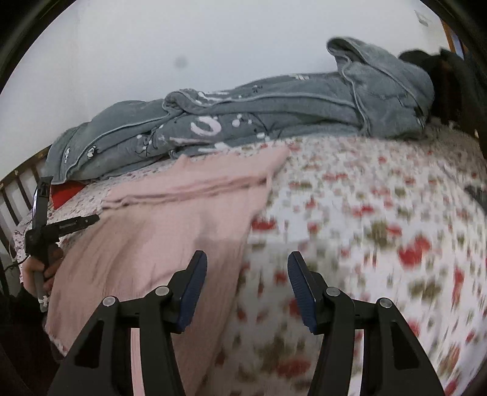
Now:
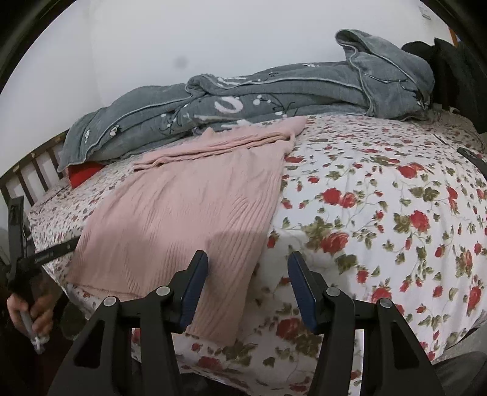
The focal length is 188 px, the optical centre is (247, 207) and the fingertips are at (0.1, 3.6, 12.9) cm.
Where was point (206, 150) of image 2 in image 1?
[170, 193]
